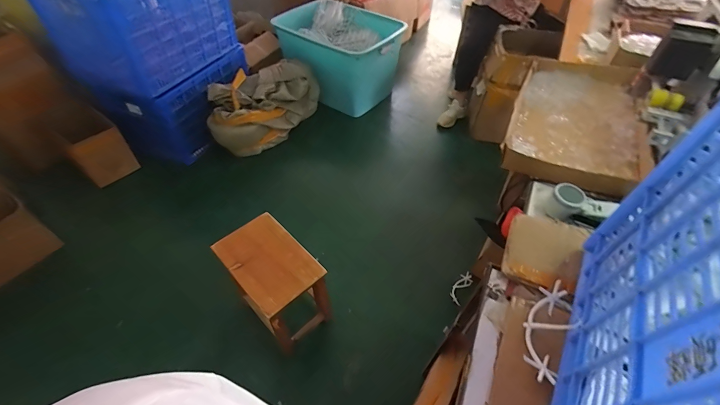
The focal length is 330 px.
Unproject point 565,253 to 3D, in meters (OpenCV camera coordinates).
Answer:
(0.359, 0.089, 0.575)

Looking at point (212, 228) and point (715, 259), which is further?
point (212, 228)

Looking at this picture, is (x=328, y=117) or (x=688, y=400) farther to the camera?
(x=328, y=117)

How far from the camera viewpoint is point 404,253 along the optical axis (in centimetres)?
130.3

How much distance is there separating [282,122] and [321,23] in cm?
66.3

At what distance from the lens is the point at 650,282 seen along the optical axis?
0.345 metres

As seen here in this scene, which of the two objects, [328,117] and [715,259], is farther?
[328,117]

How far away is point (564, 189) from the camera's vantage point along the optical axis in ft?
2.105

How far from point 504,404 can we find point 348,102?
65.60 inches

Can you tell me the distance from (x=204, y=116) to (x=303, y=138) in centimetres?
50.4

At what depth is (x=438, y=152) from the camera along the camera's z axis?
1889 mm

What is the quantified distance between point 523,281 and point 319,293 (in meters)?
0.695

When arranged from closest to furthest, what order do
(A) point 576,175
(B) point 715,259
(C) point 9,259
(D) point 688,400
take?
(D) point 688,400 → (B) point 715,259 → (A) point 576,175 → (C) point 9,259

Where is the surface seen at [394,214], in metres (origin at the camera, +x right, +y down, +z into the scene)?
(0.144, 0.049, 1.372)

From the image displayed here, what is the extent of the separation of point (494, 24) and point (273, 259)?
5.308 ft

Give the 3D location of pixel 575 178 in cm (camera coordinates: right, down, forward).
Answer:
(45.2, -5.1, 69.4)

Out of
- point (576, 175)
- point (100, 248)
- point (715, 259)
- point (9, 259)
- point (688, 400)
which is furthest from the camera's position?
point (100, 248)

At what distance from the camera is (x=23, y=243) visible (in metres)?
1.181

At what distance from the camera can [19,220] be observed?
1164 mm

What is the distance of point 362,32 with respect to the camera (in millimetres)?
1832

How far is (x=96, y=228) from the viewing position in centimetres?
156.1

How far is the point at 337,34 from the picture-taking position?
77.79 inches

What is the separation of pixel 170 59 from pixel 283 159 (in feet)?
2.264
